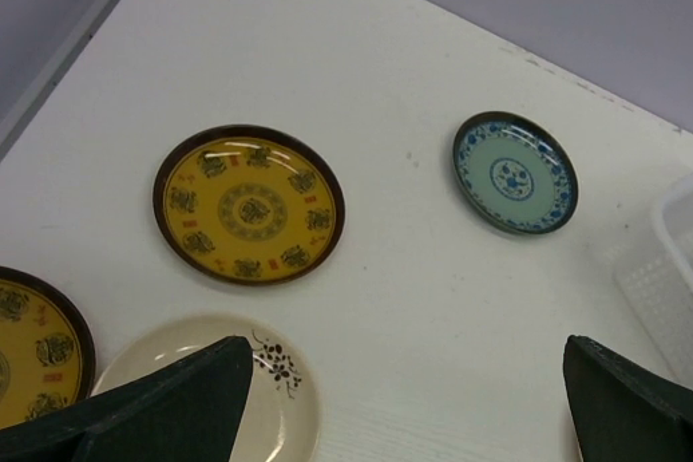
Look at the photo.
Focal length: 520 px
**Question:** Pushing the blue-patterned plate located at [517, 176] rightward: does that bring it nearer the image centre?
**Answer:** No.

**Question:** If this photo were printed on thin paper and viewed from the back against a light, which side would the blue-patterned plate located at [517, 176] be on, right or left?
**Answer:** Left.

